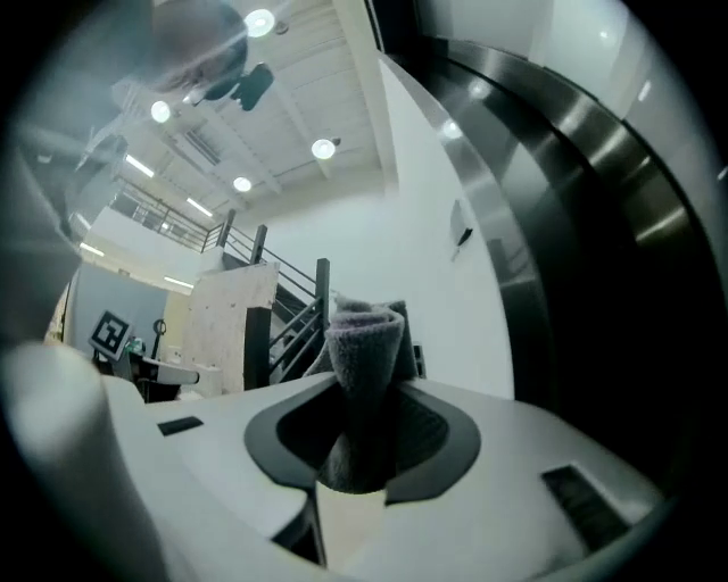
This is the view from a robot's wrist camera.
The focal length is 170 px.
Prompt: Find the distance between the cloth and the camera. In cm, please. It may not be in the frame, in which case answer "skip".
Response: It's about 8 centimetres away.

